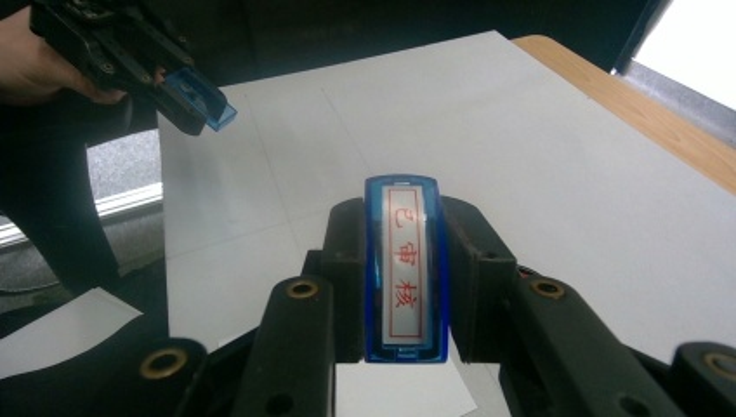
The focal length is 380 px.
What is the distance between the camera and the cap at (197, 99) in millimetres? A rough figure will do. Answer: 279 mm
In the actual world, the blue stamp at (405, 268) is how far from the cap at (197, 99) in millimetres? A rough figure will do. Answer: 254 mm
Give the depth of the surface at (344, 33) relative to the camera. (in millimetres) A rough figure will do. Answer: 1152 mm
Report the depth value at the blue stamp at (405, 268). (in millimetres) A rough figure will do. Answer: 85 mm
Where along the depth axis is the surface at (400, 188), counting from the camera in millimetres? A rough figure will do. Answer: 92 mm
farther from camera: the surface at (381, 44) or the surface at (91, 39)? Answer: the surface at (381, 44)
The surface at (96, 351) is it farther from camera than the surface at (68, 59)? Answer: yes
